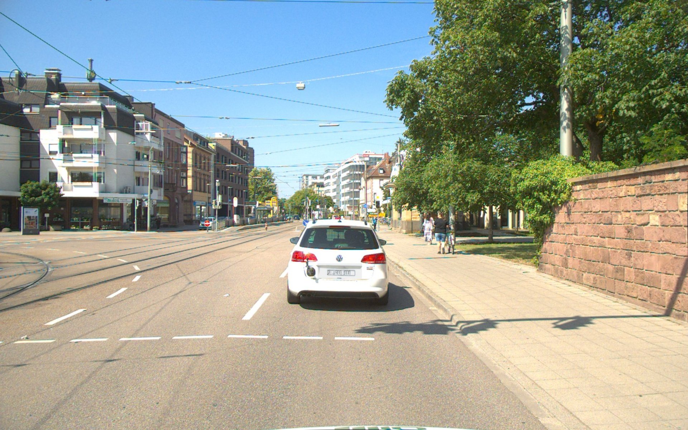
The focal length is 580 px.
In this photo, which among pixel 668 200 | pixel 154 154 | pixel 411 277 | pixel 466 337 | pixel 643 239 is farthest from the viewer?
pixel 154 154

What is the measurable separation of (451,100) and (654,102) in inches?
225

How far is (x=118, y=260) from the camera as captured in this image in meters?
21.0

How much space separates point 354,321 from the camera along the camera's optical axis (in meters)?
8.29

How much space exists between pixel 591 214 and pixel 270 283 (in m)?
6.75

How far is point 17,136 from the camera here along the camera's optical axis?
5996 centimetres

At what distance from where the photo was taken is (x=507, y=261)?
16.4 metres

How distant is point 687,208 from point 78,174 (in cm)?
6566

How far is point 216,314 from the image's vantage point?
890 centimetres

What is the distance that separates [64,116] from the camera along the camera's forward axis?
60.5 m

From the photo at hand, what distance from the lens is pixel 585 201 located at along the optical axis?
11.2m

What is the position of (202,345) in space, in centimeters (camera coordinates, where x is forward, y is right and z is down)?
(666, -169, 148)

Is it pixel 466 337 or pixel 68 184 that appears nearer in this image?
pixel 466 337

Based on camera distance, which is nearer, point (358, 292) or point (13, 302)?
point (358, 292)

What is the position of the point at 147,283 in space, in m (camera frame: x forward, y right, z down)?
(13.37, -4.68, 1.58)

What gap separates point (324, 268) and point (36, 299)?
246 inches

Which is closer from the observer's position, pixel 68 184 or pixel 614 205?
pixel 614 205

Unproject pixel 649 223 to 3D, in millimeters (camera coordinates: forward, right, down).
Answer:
(8949, 4636, 183)

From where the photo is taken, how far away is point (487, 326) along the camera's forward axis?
7926 mm

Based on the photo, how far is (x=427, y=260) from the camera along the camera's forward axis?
727 inches

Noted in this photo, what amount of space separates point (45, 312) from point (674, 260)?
9695mm

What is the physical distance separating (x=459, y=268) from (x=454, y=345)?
8.60m

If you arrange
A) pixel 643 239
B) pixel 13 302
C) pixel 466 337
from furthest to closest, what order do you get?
pixel 13 302 > pixel 643 239 > pixel 466 337
